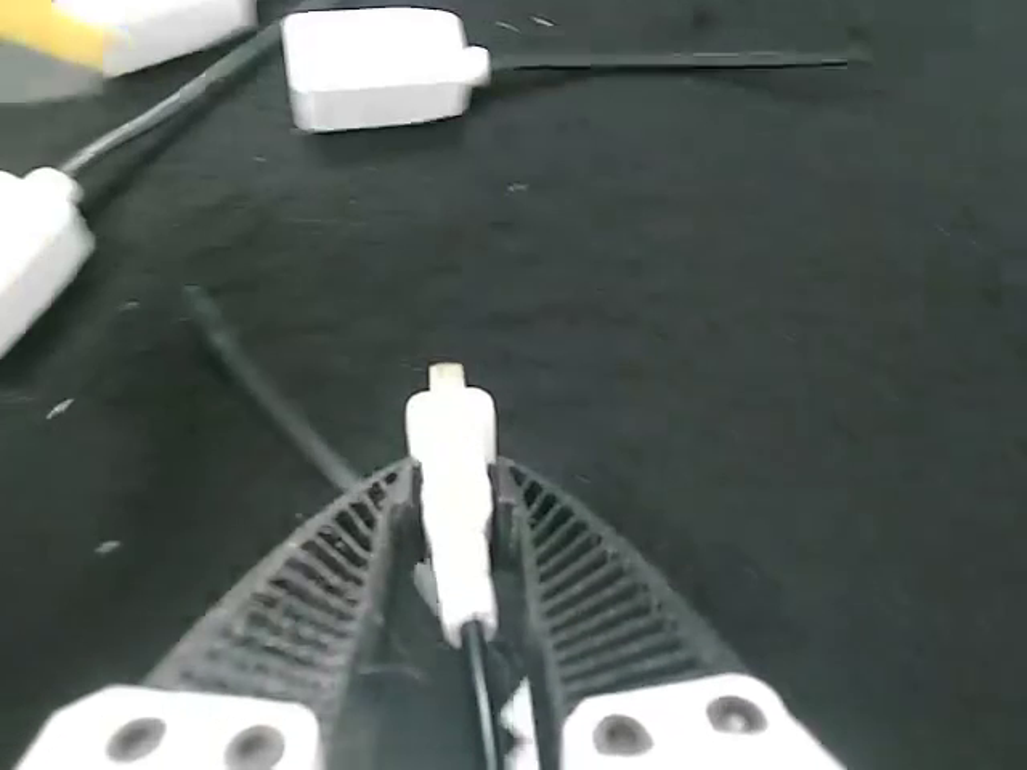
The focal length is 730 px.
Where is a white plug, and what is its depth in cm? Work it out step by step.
Pixel: (369, 68)
Endpoints: (286, 73), (488, 61)
Apparent span = √((488 − 286)² + (73 − 61)²) = 202 px
Physical span ≈ 6.1 cm
Distance = focal length × physical span / apparent span = 730 × 6.1 / 202 = 22.0 cm
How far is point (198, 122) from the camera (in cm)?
21.7
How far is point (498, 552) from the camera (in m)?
0.123
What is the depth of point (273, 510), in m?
0.179
